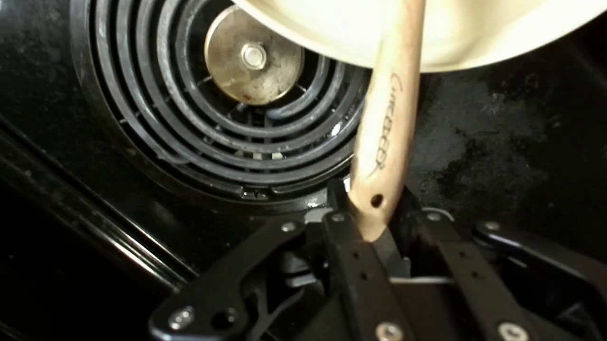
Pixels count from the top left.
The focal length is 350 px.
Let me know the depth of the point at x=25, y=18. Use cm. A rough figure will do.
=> 21 centimeters
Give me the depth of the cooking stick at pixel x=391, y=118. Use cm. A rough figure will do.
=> 13 centimeters
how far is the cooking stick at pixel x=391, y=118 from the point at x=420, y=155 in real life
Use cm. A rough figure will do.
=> 14 centimeters
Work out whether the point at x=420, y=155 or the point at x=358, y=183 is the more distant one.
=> the point at x=420, y=155
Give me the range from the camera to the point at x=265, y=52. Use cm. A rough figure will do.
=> 22 centimeters
